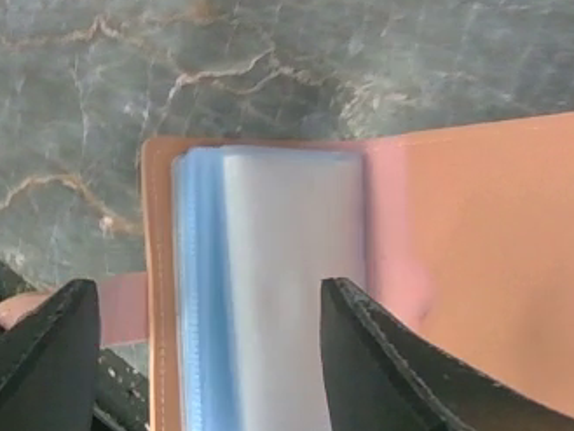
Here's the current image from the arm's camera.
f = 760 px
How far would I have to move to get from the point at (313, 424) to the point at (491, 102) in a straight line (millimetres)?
120 mm
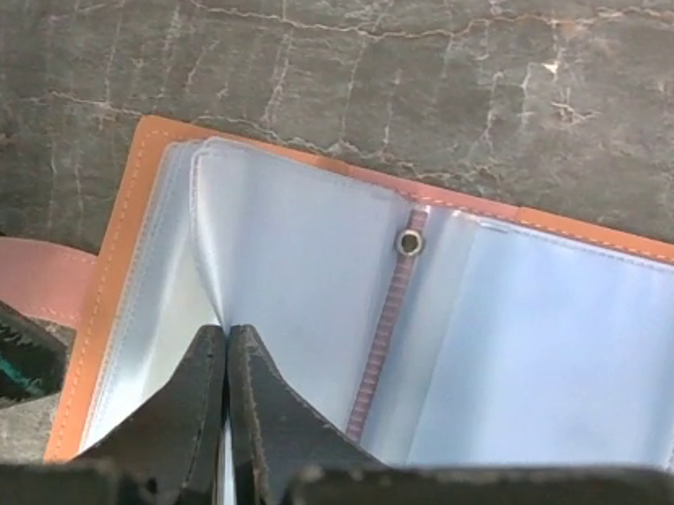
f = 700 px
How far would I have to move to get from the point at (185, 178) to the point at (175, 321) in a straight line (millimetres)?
38 mm
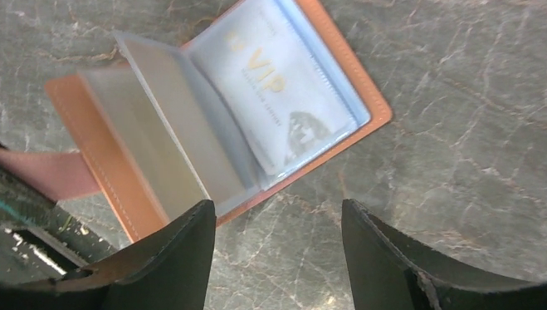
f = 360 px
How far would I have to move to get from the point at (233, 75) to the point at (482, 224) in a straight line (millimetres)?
158 mm
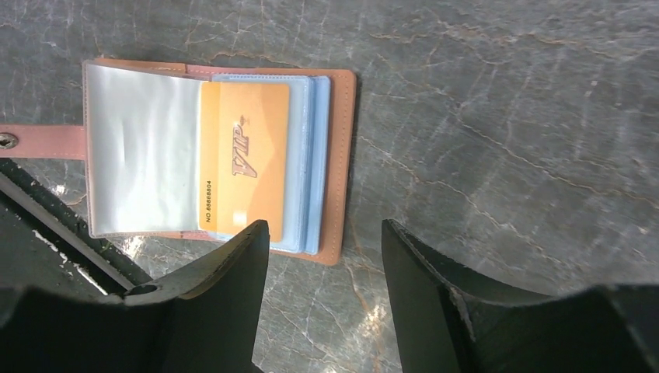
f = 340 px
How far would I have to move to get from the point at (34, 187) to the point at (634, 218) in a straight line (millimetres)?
378 mm
